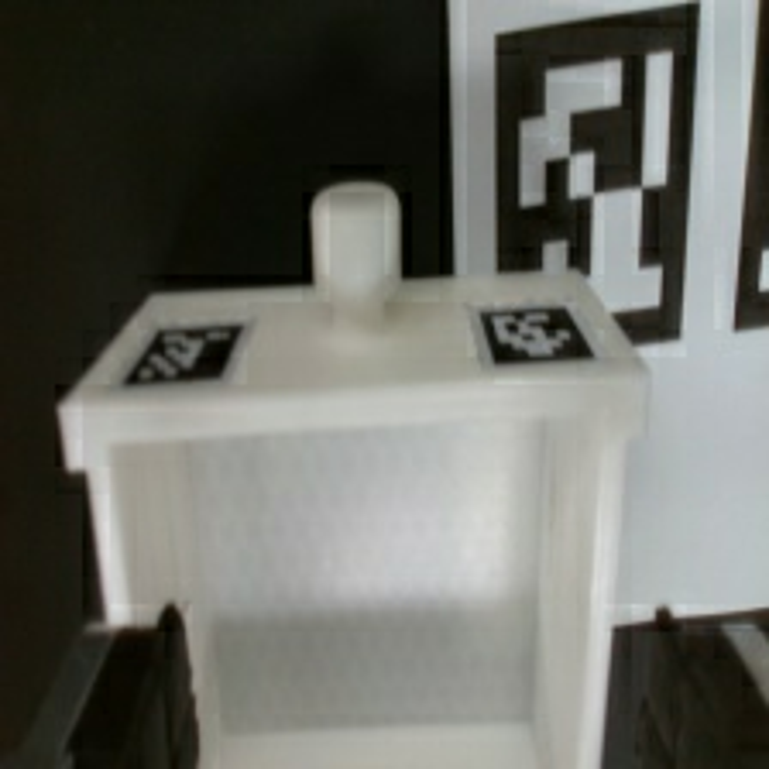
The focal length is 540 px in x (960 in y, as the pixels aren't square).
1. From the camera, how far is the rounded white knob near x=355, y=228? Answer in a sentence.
The rounded white knob near x=355, y=228 has a depth from the camera of 11.1 cm.
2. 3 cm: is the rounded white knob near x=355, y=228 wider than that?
No.
